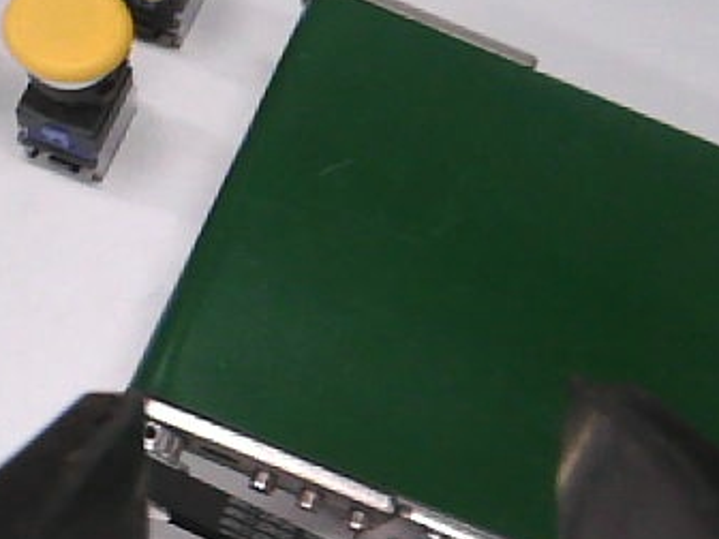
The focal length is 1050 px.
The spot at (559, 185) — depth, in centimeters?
Roughly 33.2 cm.
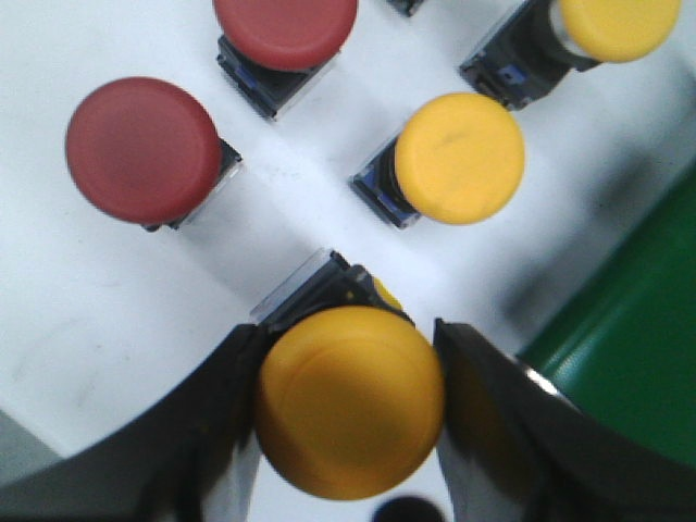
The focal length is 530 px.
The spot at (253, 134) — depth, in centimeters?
Roughly 21.4 cm.
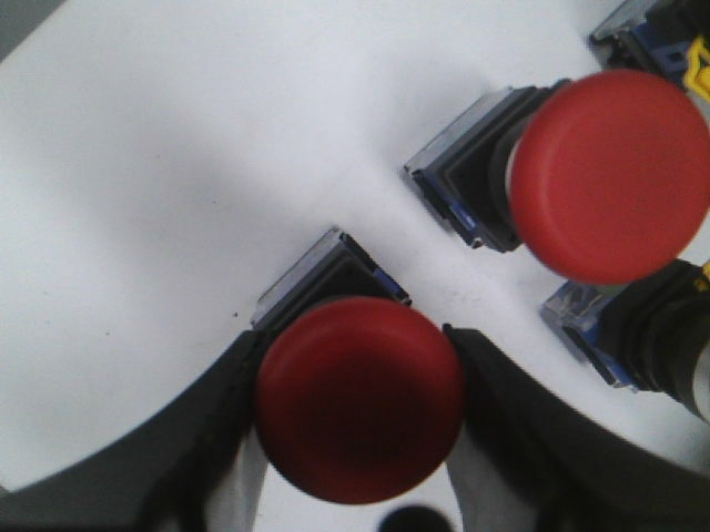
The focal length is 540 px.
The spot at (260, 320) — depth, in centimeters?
Roughly 13.9 cm.
